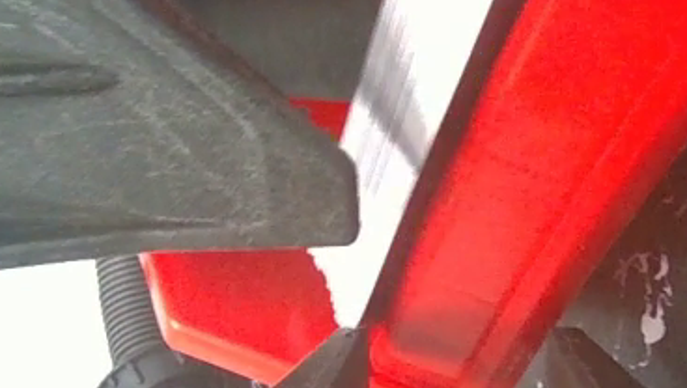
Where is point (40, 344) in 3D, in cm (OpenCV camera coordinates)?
(-25.2, 12.8, 72.0)

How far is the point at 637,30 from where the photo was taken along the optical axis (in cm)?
9.8

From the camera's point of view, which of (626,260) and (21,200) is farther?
(626,260)

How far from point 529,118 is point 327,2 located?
64 millimetres

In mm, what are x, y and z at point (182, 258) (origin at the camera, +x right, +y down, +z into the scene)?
(-33, 14, 178)

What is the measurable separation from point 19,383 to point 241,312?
627 mm

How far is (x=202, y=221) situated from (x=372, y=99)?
1.31 inches

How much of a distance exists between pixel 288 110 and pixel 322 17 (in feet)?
0.21

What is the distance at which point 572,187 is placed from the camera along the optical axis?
4.56 inches

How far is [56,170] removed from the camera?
0.370 feet

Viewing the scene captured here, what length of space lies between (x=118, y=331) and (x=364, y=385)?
365mm

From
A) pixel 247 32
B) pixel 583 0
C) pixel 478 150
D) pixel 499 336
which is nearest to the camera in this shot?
pixel 583 0

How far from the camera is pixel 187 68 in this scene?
0.337 ft

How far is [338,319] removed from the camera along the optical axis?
15.7 centimetres

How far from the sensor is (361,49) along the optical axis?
0.541 ft

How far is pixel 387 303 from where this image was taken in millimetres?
145

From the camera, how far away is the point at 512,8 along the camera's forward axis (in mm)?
104

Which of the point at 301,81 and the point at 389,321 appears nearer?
the point at 389,321

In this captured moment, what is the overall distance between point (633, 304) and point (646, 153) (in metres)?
0.06

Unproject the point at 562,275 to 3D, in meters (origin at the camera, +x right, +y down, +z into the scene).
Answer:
(0.035, 0.013, 0.126)

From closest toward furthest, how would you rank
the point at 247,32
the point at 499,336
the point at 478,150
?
the point at 478,150 < the point at 499,336 < the point at 247,32

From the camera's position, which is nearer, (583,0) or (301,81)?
(583,0)

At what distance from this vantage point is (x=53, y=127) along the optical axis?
0.11m
